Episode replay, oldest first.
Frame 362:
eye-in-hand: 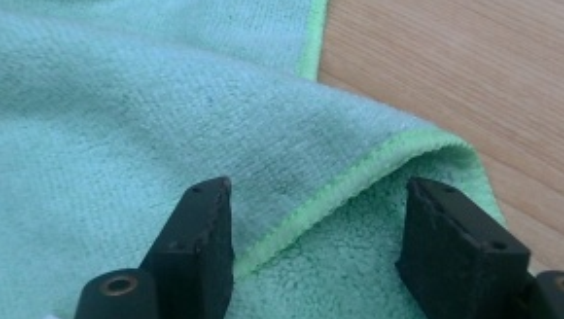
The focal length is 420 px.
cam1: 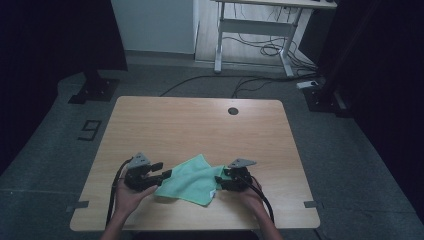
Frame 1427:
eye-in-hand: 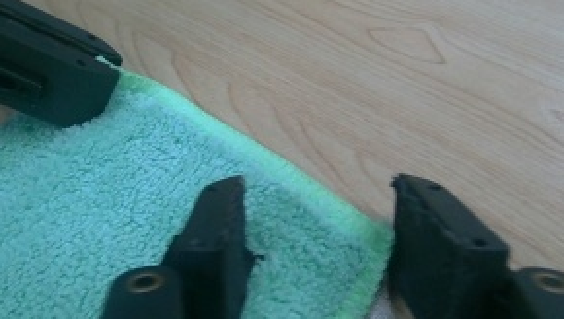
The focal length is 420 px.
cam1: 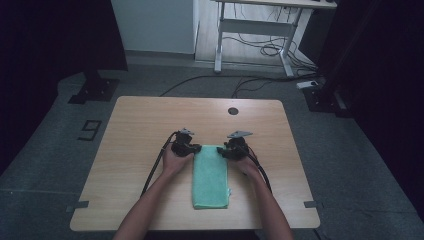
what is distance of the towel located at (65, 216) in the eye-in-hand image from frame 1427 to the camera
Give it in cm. 10.3 centimetres
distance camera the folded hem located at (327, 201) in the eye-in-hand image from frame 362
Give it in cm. 9.5 centimetres
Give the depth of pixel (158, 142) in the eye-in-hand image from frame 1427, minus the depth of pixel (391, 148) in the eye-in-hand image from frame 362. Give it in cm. 2.8 centimetres
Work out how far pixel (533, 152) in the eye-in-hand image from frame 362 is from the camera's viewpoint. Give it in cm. 12.3 centimetres
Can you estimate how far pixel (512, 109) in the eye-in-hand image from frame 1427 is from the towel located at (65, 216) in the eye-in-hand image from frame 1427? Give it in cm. 13.2 centimetres
